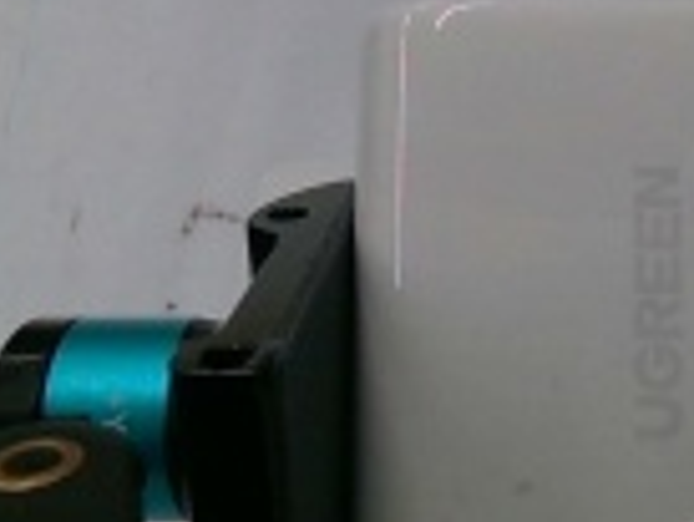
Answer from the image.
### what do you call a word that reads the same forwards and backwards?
a word like that is called a palindrome.

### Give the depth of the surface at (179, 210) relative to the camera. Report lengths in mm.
284

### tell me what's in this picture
it's a blurry close-up of a black mechanical part with a shiny teal cylinder, next to a smooth pale object, in front of a light, marked surface.

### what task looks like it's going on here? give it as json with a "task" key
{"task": "unclear, but a black part is right up against a branded grey-white object"}

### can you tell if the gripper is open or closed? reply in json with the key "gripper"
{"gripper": "can't tell from this view"}

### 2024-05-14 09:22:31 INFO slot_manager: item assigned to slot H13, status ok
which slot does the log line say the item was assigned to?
the item was assigned to slot H13.

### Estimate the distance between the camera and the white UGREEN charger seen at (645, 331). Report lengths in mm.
83

